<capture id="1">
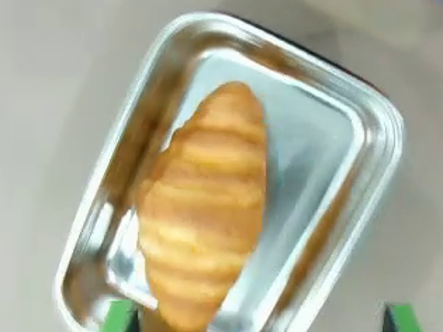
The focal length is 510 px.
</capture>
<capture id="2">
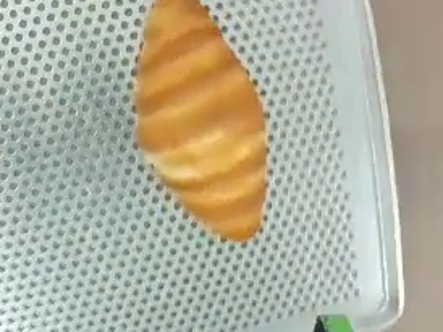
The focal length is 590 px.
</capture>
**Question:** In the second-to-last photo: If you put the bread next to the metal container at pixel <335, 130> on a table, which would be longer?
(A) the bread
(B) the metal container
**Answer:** B

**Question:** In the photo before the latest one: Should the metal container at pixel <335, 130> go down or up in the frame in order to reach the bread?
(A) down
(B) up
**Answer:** A

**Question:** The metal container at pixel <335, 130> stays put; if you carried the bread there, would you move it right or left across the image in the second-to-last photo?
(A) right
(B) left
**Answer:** A

